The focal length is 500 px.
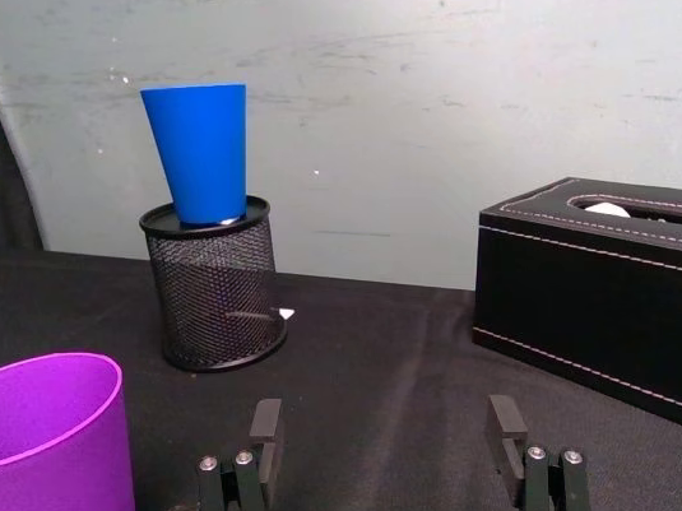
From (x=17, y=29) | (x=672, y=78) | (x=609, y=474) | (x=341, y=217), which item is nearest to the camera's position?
(x=609, y=474)

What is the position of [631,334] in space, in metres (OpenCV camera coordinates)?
(0.157, 0.043, 0.267)

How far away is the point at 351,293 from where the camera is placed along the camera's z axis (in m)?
0.43

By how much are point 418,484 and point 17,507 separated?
0.526 feet

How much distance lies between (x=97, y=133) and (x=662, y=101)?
33.28 inches

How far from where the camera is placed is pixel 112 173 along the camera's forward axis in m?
0.89

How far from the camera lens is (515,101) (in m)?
0.61

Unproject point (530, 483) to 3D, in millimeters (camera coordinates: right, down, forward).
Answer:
(50, 60, 131)

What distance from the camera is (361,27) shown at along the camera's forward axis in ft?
2.11

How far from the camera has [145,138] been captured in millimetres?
835

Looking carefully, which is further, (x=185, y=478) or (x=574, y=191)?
(x=574, y=191)

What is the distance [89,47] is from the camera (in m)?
0.81

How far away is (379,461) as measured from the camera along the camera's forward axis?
24.9 centimetres

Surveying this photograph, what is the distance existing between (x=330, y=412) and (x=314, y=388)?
27 mm

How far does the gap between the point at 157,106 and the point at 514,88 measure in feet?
1.52

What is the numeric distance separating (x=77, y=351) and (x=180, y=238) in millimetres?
146

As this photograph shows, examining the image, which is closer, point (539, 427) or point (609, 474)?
point (609, 474)

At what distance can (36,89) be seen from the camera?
34.89 inches

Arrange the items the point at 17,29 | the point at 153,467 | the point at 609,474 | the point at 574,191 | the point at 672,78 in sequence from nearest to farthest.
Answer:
the point at 609,474 < the point at 153,467 < the point at 574,191 < the point at 672,78 < the point at 17,29

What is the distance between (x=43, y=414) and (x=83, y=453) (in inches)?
2.30

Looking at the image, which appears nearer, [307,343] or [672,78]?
[307,343]

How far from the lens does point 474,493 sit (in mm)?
228

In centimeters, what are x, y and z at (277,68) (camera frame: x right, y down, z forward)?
(-9.0, -26.5, 70.6)
